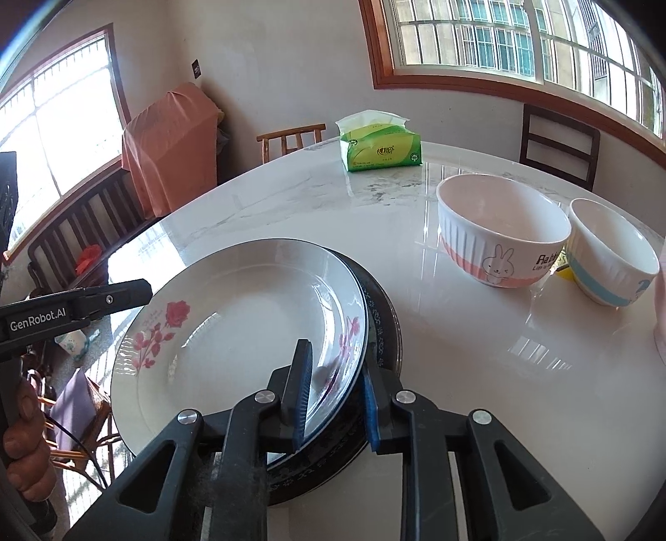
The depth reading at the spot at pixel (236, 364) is 0.154 metres.
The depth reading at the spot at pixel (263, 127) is 1.595 metres.
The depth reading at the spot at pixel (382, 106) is 1.010 metres.
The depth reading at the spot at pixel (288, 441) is 0.063 metres.
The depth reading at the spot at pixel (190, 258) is 0.291 metres.
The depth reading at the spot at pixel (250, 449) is 0.054 metres.
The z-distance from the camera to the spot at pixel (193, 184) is 1.767 metres.
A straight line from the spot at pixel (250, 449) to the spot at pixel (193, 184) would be 2.211 metres long.
